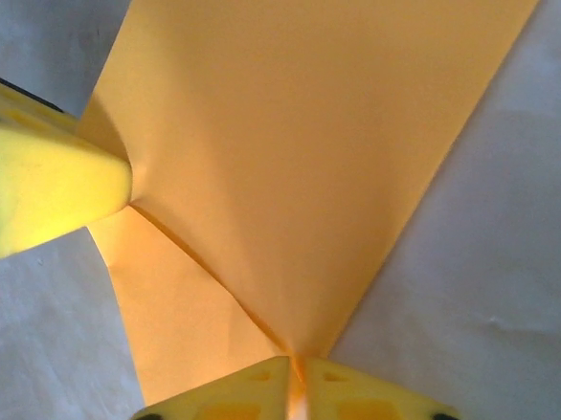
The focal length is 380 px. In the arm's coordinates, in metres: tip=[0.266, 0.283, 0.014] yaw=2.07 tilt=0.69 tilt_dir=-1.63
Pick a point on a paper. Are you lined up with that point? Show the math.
Paper: at (286, 129)
Going straight down, the gripper lands at: (307, 369)
Error right in the image ≈ -0.005 m
Error up in the image ≈ 0.061 m
Image right, in the arm's axes = (cos(yaw), sin(yaw)) = (cos(2.07), sin(2.07)) = (-0.479, 0.878)
Image up, in the arm's axes = (-sin(yaw), cos(yaw)) = (-0.878, -0.479)
Move = error right * image right + error up * image up = -0.005 * (-0.479, 0.878) + 0.061 * (-0.878, -0.479) = (-0.051, -0.034) m
Goal = tip + move = (0.266, 0.283) + (-0.051, -0.034) = (0.215, 0.249) m
Length of the move = sqrt((-0.051)^2 + (-0.034)^2) = 0.061 m
Lined up (within 0.02 m)? 0.061 >= 0.02, so no
